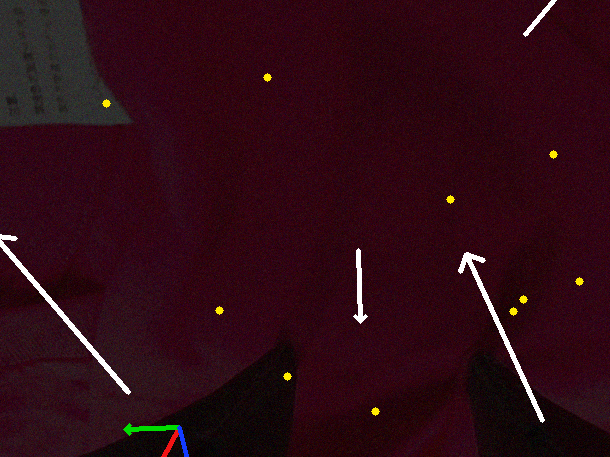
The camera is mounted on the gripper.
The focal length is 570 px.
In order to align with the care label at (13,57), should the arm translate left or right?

left

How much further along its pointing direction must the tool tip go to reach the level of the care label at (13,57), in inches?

1.4

